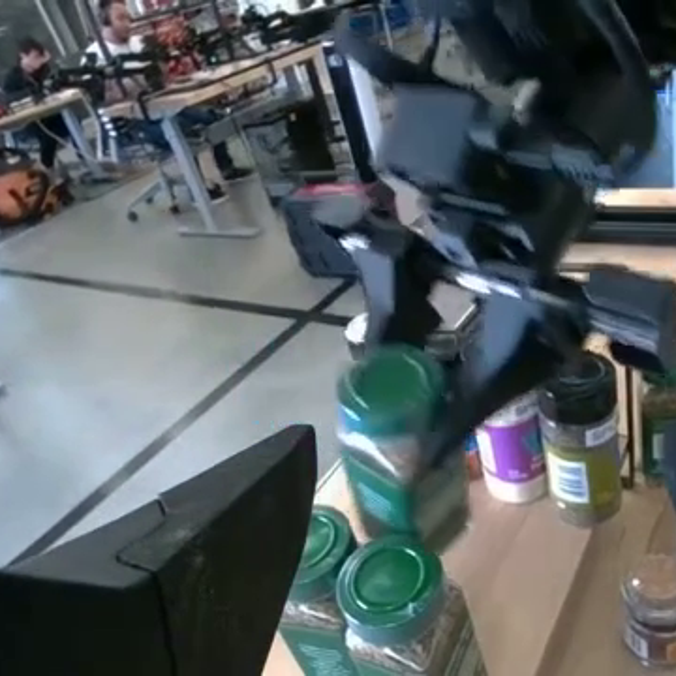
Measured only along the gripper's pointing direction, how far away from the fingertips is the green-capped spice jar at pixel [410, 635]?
8.5 centimeters
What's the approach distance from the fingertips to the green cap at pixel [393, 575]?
10.4 centimeters
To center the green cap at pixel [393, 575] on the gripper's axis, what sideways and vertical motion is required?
left: 2.5 centimeters / down: 11.8 centimeters
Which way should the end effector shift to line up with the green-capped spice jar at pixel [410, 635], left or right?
left
